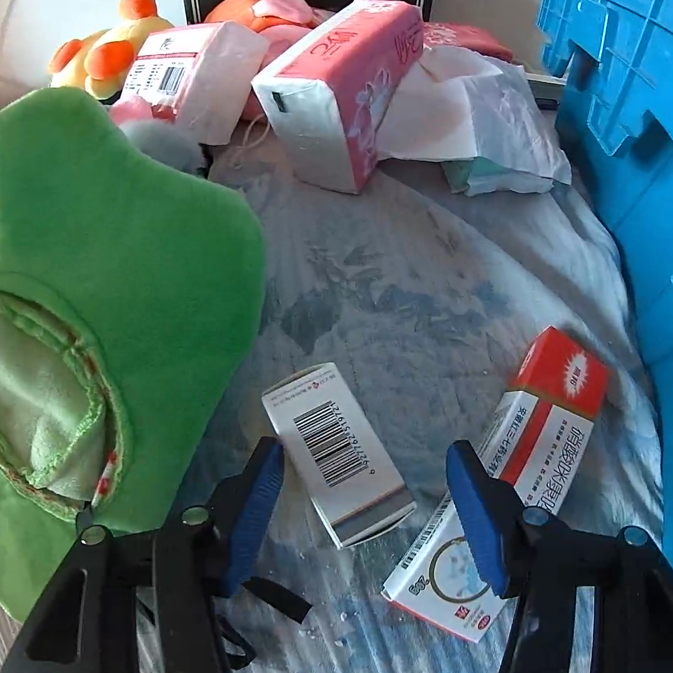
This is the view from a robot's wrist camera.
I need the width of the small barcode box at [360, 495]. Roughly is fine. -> 28 mm.
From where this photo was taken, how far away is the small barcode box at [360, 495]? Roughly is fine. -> 112 mm.
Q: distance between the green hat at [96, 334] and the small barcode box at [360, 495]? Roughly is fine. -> 101 mm.
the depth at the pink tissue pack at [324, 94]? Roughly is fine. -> 132 mm.
